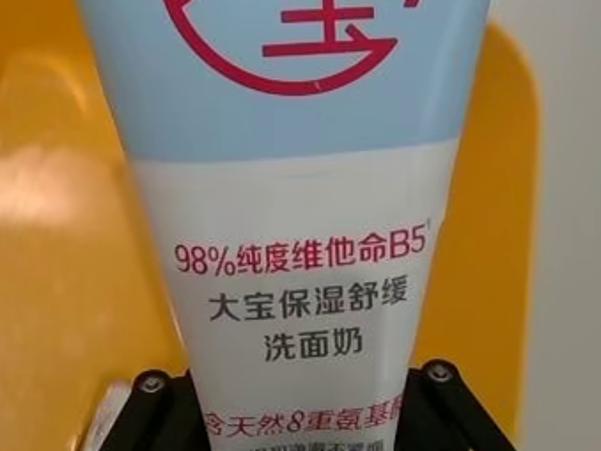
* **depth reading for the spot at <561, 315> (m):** 0.368
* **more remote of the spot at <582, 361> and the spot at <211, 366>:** spot at <582, 361>
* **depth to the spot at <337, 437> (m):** 0.123
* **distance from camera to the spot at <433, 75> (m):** 0.088
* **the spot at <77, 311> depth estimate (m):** 0.277
